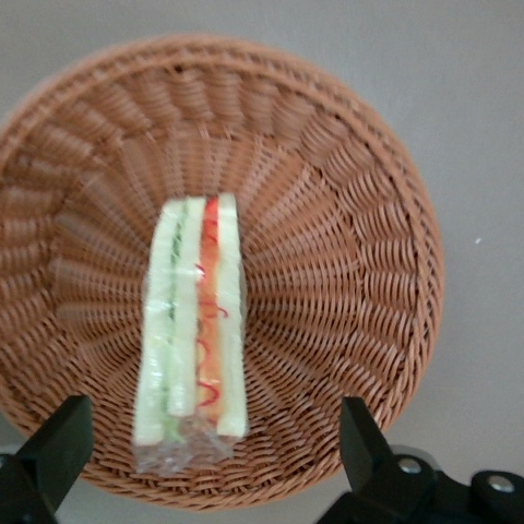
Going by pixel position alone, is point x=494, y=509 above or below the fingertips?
below

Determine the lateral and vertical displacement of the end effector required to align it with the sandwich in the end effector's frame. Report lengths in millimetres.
left: 15, up: 21

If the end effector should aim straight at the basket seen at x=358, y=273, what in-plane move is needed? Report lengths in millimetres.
right: 86, up: 27

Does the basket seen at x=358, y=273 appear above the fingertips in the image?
yes

